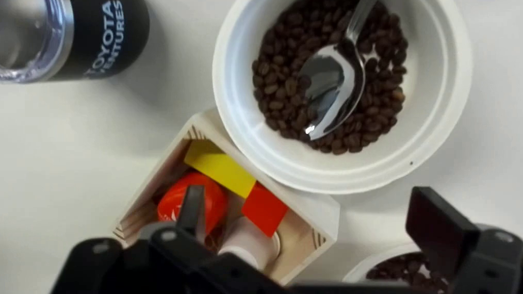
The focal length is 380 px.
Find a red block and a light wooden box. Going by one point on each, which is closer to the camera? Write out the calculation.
Red block: at (264, 209), depth ≈ 28.8 cm
Light wooden box: at (316, 222), depth ≈ 25.6 cm
Compare the depths: 25.6 < 28.8
Closer to the camera: light wooden box
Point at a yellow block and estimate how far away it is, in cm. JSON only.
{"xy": [207, 158], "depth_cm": 30.0}
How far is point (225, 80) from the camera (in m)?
0.254
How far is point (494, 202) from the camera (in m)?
0.280
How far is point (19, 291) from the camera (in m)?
0.474
